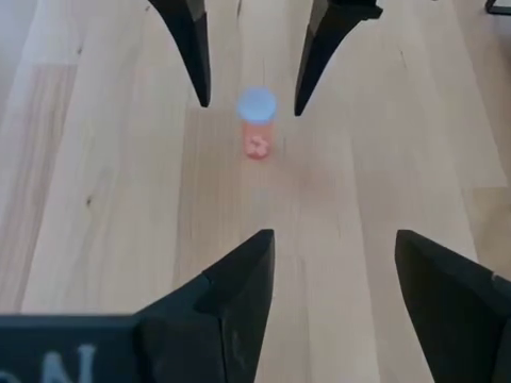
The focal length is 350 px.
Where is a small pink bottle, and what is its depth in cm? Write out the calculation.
Location: (258, 100)
Edges: (242, 123), (273, 123)
Size in pixels = 273 - 242 = 31 px
True size ≈ 2.1 cm
Depth = focal length * true size / size in pixels = 350 * 2.1 / 31 = 23.7 cm
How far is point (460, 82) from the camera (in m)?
0.35
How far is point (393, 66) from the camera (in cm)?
34.4
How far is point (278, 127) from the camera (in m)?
0.30
